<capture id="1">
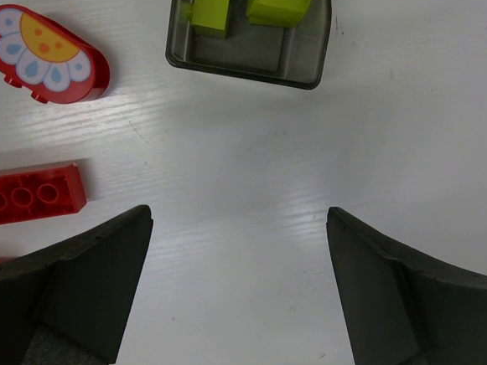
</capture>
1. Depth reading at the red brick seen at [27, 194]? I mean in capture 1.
21.4 centimeters
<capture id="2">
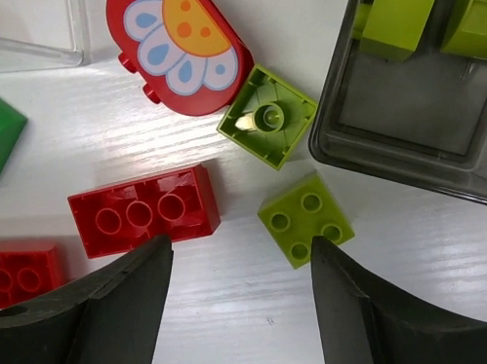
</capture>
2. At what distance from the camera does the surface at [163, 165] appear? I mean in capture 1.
23.8 centimeters
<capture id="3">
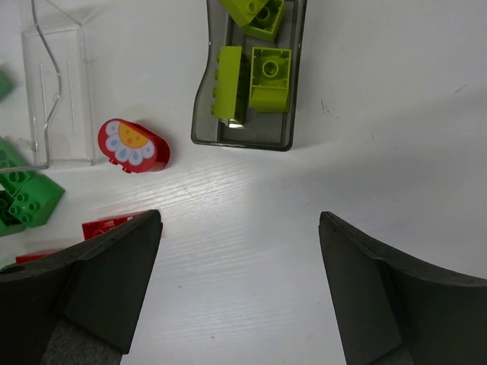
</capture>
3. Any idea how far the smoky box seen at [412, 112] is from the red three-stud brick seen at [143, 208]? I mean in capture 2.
12.8 centimeters
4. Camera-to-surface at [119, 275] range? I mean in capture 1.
11.7 centimeters
